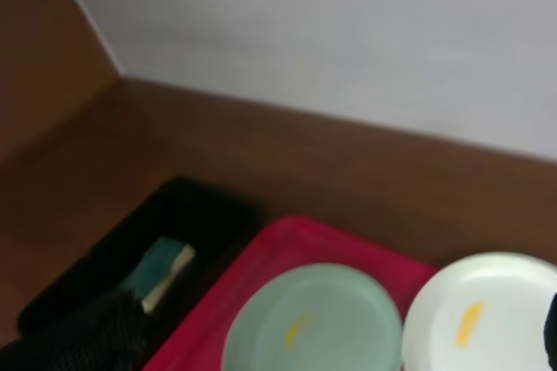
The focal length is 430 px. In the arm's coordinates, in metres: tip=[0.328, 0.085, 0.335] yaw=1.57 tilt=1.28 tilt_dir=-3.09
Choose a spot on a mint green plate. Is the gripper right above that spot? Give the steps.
Mint green plate: pixel (312, 341)
Where the gripper would land: below the image
Offset right in the image ≈ -0.098 m
Offset up in the image ≈ 0.162 m
Image right, in the arm's axes = (cos(yaw), sin(yaw)) = (cos(1.57), sin(1.57)) = (0.001, 1.000)
Image up, in the arm's axes = (-sin(yaw), cos(yaw)) = (-1.000, 0.001)
Move = offset right × image right + offset up × image up = -0.098 × (0.001, 1.000) + 0.162 × (-1.000, 0.001) = (-0.162, -0.098) m
Goal = tip + move = (0.328, 0.085) + (-0.162, -0.098) = (0.166, -0.013) m
Length of the move = √((-0.162)² + (-0.098)²) = 0.189 m
Lined up (within 0.02 m)? 0.189 ≥ 0.02, so no
